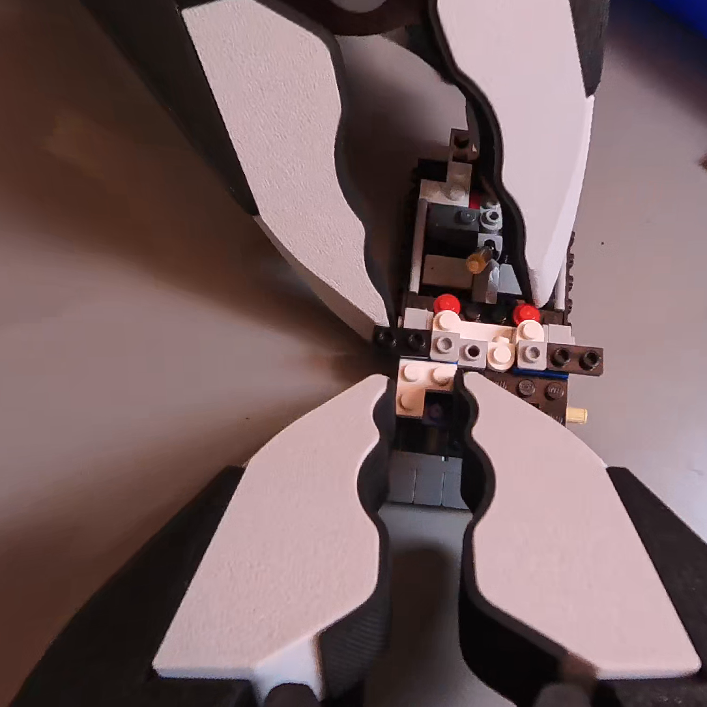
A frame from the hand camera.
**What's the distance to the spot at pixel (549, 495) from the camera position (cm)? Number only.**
8.3

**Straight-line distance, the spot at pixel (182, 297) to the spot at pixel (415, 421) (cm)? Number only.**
8.6

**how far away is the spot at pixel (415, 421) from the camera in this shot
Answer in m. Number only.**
0.148

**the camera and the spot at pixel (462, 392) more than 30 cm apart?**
No.

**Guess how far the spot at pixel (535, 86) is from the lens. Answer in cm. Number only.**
11.8

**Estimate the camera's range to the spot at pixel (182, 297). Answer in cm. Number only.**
18.0

